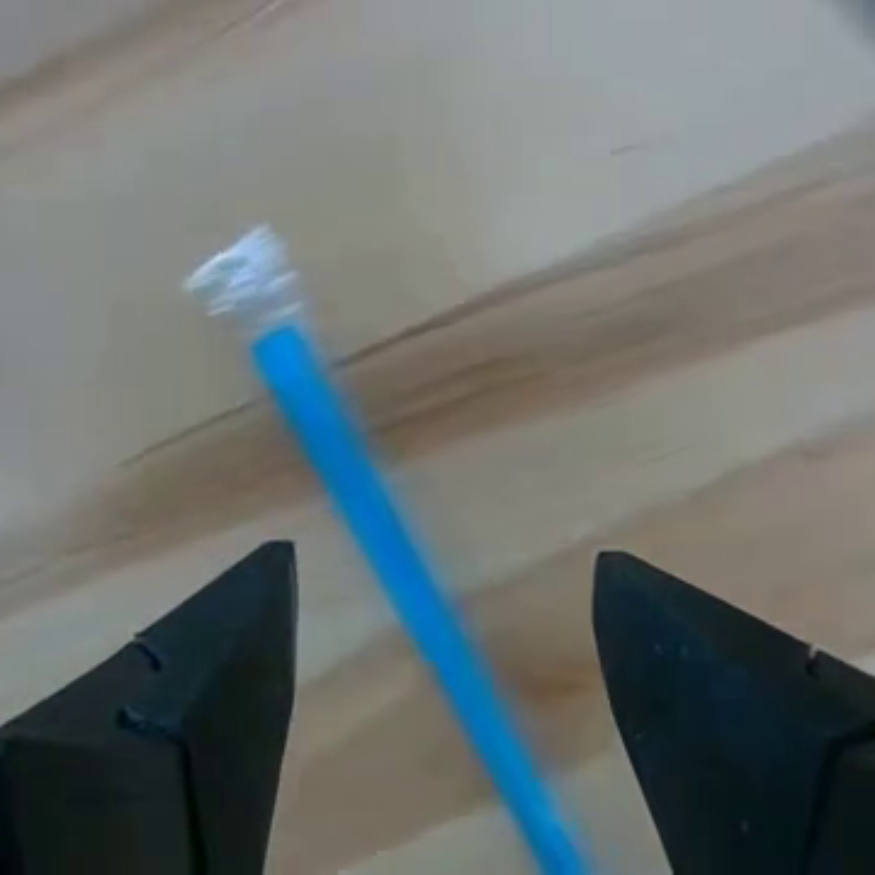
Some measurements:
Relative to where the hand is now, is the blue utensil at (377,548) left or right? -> left
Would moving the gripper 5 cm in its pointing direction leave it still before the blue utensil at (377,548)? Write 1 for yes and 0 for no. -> 0
